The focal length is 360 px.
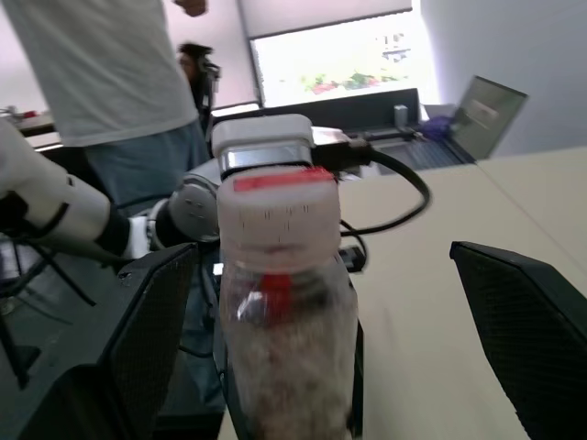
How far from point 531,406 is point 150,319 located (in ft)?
0.26

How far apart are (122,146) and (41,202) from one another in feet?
2.18

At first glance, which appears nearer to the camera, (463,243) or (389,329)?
(463,243)

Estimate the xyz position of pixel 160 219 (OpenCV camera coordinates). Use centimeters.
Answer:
(-11.6, -0.1, 33.8)

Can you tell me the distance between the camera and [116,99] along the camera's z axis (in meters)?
0.90

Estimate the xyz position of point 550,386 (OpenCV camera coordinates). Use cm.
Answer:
(5.0, 3.1, 6.7)

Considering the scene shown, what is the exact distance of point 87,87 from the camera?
0.88 metres

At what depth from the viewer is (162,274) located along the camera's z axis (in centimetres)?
8.1

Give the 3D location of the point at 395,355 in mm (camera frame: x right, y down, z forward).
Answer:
(109, 132, 354)

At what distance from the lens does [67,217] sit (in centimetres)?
31.7

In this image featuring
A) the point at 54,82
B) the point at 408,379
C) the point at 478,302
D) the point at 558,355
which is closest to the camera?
the point at 558,355

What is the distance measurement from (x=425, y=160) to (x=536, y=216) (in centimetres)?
55.2

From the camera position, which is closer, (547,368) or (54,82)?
(547,368)

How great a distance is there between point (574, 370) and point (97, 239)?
0.36m

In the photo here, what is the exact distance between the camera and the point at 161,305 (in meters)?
0.08

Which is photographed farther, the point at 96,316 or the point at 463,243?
the point at 463,243

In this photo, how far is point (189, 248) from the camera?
0.10 metres

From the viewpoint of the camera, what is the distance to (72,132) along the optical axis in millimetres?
900

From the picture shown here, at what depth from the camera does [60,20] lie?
2.766ft

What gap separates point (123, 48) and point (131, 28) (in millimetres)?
52

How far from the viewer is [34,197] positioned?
29.6cm

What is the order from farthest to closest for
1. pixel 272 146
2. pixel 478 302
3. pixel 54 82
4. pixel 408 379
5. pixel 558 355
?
1. pixel 54 82
2. pixel 408 379
3. pixel 272 146
4. pixel 478 302
5. pixel 558 355

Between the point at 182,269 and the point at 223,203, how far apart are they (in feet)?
0.09
